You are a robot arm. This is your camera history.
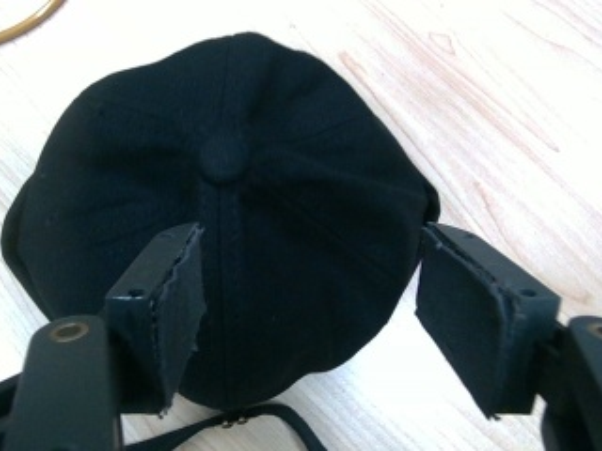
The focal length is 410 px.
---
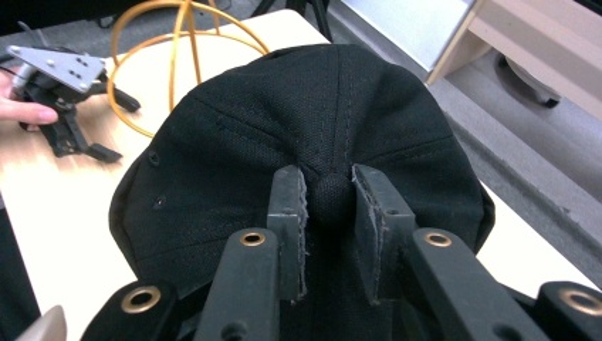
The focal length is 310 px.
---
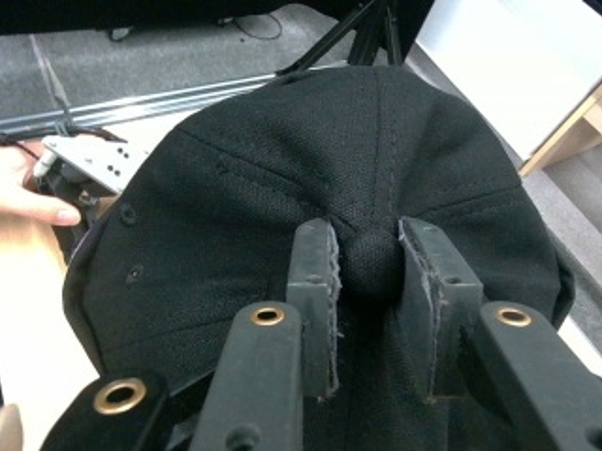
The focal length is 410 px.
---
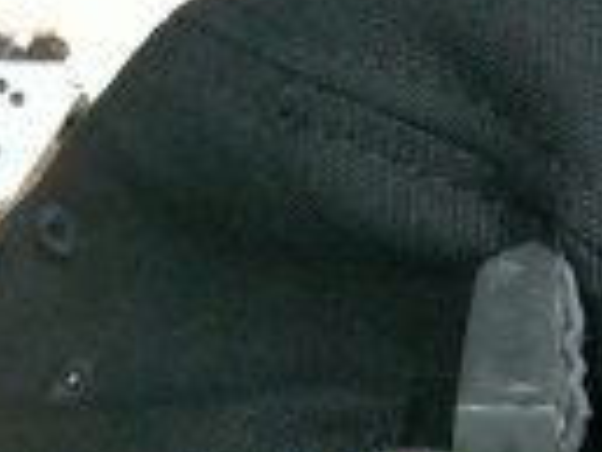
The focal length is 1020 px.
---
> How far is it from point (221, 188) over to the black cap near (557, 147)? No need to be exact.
That's roughly 47 mm.
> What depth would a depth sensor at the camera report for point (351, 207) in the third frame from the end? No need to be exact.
103 mm.
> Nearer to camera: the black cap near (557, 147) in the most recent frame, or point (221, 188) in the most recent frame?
The closer one is the black cap near (557, 147) in the most recent frame.
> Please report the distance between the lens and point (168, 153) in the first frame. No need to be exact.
It's 131 mm away.
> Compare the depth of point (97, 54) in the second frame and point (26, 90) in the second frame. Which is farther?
Point (97, 54) in the second frame, I'd say.
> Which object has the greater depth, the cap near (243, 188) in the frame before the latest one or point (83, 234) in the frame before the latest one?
The more distant is point (83, 234) in the frame before the latest one.
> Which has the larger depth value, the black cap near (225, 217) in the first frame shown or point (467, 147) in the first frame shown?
Point (467, 147) in the first frame shown, I'd say.
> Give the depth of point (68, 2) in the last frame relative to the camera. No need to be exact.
Somewhere near 534 mm.
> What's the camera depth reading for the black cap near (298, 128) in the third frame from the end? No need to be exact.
The depth is 113 mm.
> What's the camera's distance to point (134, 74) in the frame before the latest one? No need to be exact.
The depth is 1472 mm.
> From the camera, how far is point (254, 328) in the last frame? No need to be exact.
Approximately 136 mm.
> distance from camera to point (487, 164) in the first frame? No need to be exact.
I'd say 261 mm.
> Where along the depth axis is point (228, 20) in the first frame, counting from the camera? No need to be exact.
251 mm.
